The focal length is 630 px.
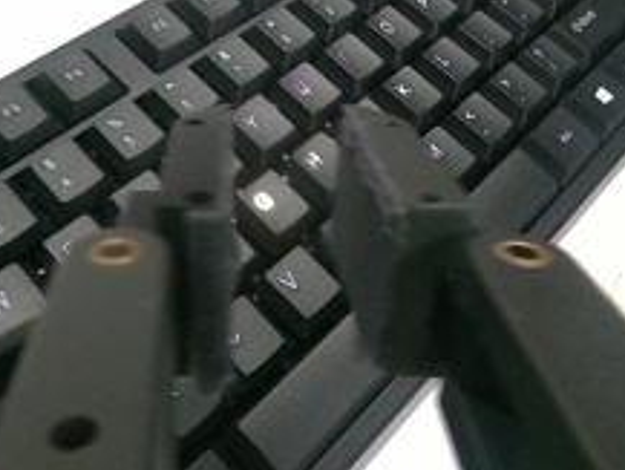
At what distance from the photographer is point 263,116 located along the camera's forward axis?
161 mm

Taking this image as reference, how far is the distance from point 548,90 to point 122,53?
0.125 metres

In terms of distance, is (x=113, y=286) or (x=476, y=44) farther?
(x=476, y=44)

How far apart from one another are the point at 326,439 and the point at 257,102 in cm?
8.5

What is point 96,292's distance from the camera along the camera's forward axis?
0.069 meters

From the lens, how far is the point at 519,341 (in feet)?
0.214

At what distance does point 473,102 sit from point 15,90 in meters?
0.124

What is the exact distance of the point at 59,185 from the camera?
0.139m

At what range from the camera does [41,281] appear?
13.1 centimetres

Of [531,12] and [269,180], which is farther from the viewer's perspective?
[531,12]

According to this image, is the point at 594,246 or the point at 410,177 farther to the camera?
the point at 594,246

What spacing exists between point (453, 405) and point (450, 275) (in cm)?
1.7

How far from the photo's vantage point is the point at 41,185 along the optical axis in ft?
0.455

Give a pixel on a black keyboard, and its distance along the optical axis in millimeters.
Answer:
[439,4], 196 millimeters

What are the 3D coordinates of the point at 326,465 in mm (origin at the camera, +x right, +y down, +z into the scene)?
(3, 48, 133)

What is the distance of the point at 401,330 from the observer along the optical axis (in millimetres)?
87

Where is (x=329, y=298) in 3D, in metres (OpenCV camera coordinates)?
(0.003, 0.014, 0.144)

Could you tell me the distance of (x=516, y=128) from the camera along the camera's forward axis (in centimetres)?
18.5
